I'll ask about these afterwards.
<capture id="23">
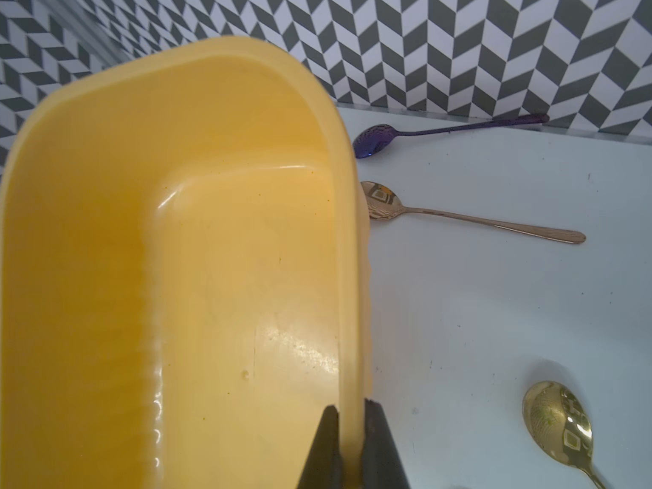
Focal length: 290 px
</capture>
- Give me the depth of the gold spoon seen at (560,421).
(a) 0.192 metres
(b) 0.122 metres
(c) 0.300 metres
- a
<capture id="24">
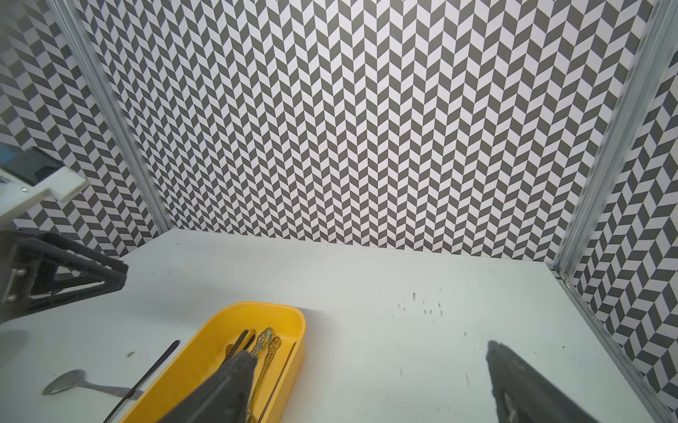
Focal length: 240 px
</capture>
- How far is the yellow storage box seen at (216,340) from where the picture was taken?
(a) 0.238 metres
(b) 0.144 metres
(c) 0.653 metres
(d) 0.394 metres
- d
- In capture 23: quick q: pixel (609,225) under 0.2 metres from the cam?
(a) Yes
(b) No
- b
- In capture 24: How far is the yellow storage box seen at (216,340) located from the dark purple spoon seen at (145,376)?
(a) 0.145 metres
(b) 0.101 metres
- b
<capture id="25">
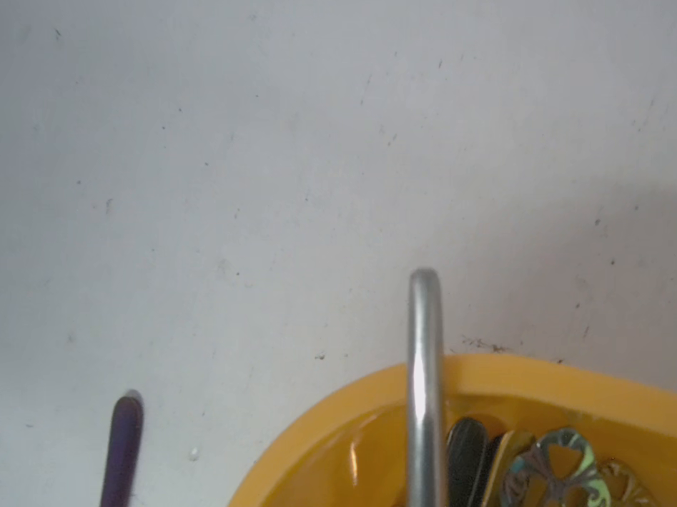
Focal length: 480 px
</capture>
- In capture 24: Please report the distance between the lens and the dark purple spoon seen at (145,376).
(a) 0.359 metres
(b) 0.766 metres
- a
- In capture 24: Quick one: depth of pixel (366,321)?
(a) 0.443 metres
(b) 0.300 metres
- a
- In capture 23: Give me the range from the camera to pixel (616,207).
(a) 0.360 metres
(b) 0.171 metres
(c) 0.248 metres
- c
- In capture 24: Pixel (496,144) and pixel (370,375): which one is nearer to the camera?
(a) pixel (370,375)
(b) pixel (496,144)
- a
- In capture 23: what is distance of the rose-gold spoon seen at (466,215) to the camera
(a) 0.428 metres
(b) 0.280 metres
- b
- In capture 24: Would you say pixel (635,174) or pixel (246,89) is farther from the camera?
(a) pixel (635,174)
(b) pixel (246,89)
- b
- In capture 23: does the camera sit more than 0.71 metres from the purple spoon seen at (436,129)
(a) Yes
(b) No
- b
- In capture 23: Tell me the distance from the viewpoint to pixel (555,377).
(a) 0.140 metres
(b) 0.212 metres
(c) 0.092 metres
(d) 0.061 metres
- b
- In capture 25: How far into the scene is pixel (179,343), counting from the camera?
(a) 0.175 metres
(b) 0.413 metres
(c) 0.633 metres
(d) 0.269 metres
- a
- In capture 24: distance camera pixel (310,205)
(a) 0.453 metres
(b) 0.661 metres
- b
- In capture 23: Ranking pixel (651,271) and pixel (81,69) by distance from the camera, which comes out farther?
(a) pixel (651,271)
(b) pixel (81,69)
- b
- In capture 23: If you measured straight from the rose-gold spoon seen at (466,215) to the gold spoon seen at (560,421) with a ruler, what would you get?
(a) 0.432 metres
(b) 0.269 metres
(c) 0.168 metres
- c
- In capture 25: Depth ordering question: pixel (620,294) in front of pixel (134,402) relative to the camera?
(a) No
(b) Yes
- b
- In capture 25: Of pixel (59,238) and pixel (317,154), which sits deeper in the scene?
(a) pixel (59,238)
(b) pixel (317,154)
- a
